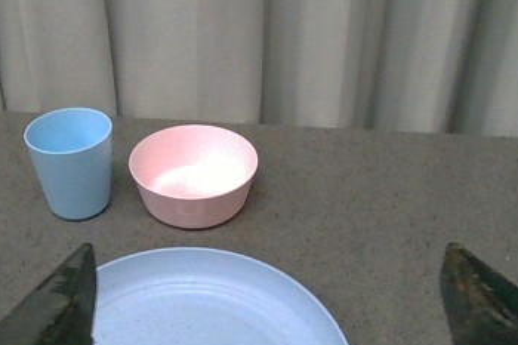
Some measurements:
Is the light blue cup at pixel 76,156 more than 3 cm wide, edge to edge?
yes
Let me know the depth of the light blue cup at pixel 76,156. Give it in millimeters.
504
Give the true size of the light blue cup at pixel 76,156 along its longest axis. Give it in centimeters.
10.6
